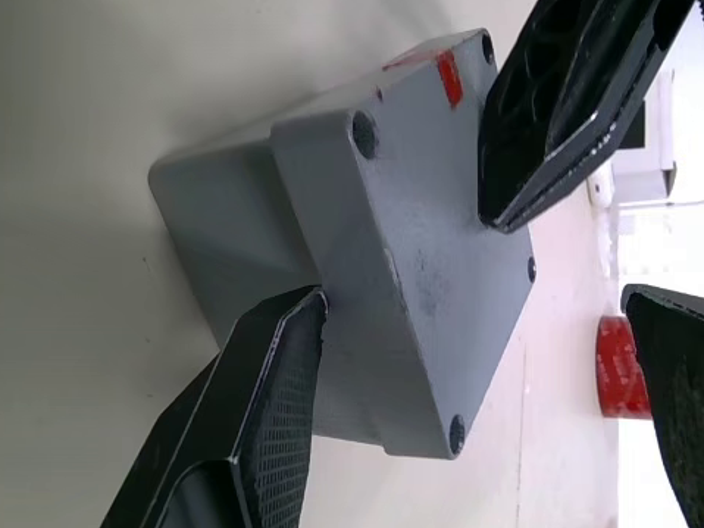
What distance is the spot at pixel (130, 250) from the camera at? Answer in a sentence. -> It's roughly 11.0 cm from the lens.
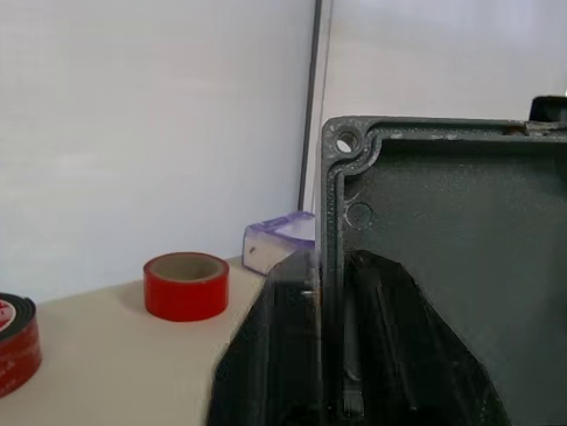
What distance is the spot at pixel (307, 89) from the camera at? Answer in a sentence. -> It's roughly 96.5 cm from the lens.
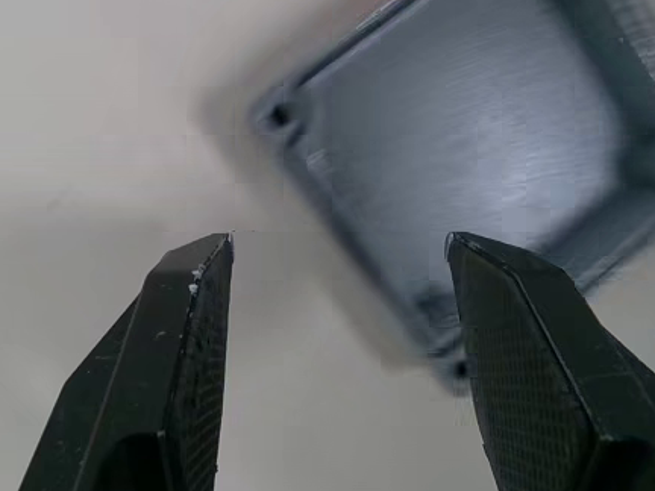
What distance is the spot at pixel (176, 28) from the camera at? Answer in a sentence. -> It's roughly 10.6 cm from the lens.
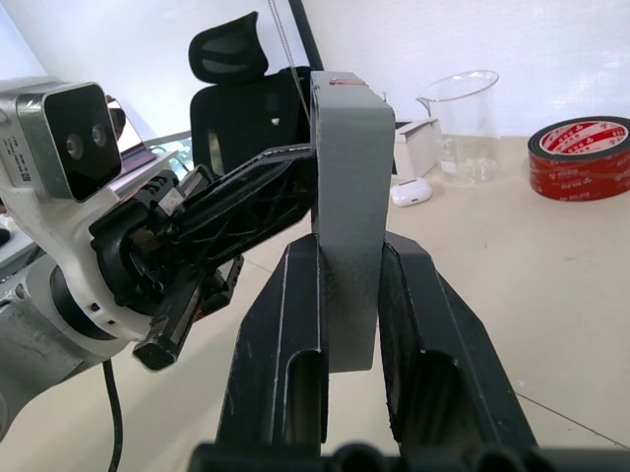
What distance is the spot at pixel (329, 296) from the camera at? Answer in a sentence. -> It's roughly 9.0 cm from the lens.
